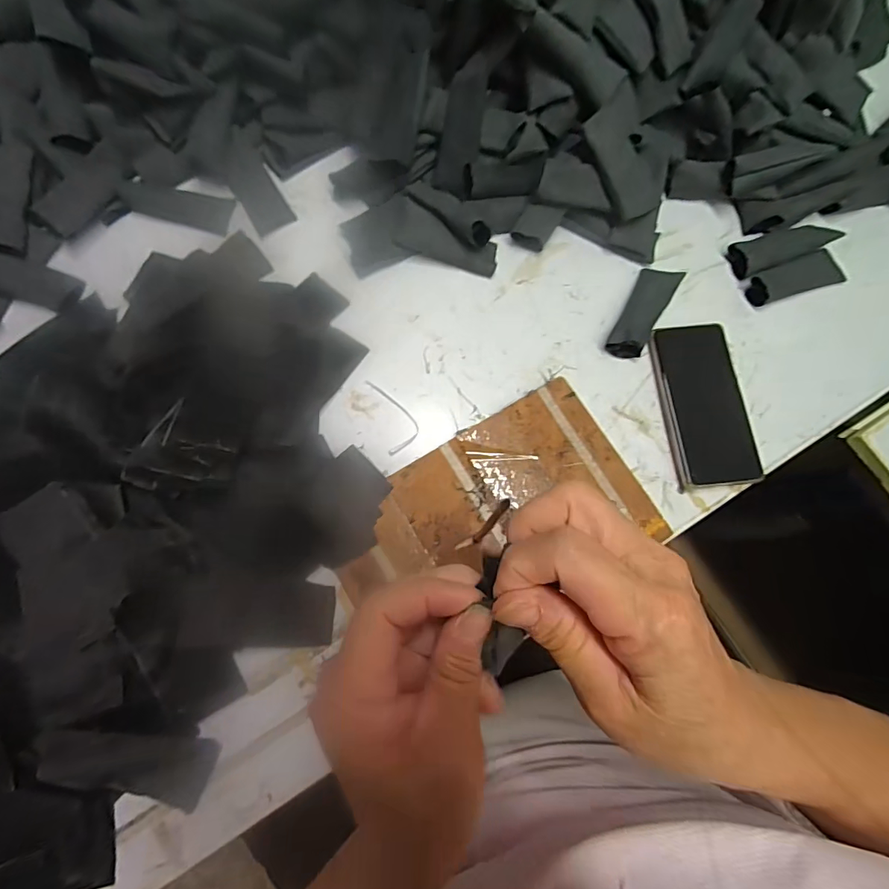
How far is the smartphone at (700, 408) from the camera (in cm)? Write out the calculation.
Edge pixels: (681, 327), (723, 485)
Actual size parallel to the image plane ≈ 15.7 cm
Size in the image = sqrt((723 - 681)^2 + (485 - 327)^2) = 163 px
Focal length ≈ 460 px
Distance from the camera = focal length * actual size / size in the image = 460 * 15.7 / 163 = 44.3 cm
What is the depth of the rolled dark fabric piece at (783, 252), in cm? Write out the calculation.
Edge pixels: (733, 274), (840, 231)
Actual size parallel to the image plane ≈ 12.0 cm
Size in the image = sqrt((840 - 733)^2 + (274 - 231)^2) = 115 px
Distance from the camera = focal length * actual size / size in the image = 460 * 12.0 / 115 = 48.0 cm
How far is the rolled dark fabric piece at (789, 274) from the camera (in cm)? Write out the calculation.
Edge pixels: (744, 293), (839, 265)
Actual size parallel to the image plane ≈ 10.1 cm
Size in the image = sqrt((839 - 744)^2 + (293 - 265)^2) = 99 px
Distance from the camera = focal length * actual size / size in the image = 460 * 10.1 / 99 = 46.9 cm
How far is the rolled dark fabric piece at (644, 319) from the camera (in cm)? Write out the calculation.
Edge pixels: (664, 271), (616, 357)
Actual size parallel to the image plane ≈ 9.9 cm
Size in the image = sqrt((664 - 616)^2 + (357 - 271)^2) = 98 px
Distance from the camera = focal length * actual size / size in the image = 460 * 9.9 / 98 = 46.5 cm
